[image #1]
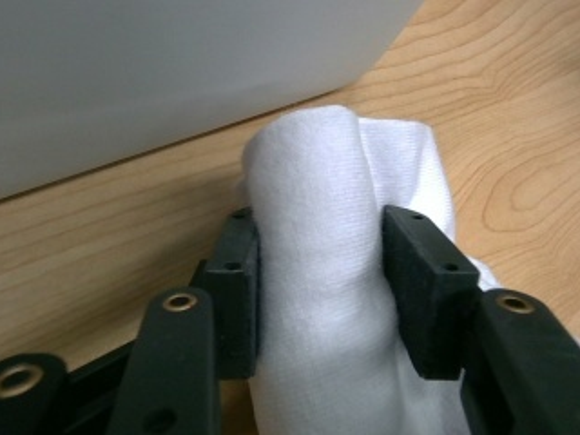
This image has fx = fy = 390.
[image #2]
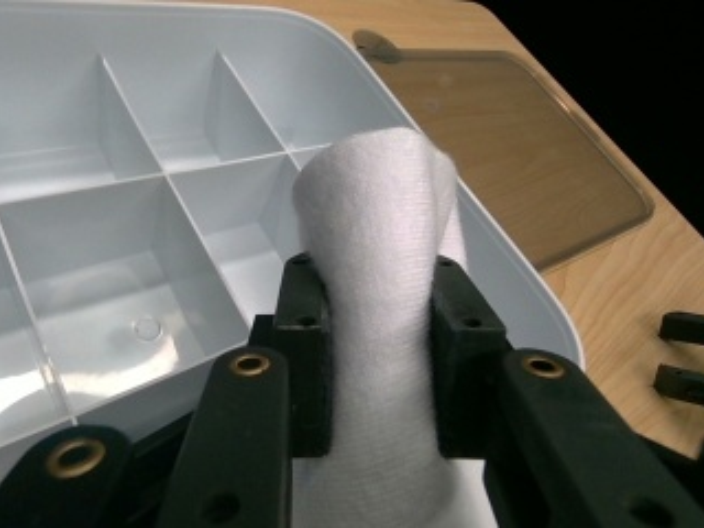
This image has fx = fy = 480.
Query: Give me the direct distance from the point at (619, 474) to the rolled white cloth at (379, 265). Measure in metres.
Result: approximately 0.049 m
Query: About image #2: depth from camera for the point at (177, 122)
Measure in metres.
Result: approximately 0.295 m
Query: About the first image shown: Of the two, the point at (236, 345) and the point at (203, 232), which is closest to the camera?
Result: the point at (236, 345)
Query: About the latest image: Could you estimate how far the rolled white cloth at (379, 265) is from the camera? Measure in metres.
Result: approximately 0.090 m
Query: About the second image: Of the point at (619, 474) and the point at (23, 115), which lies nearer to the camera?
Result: the point at (619, 474)
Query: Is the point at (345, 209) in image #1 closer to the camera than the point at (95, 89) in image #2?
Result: yes
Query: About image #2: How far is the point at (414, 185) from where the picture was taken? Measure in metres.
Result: approximately 0.094 m
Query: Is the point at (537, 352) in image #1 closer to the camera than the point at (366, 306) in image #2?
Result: yes
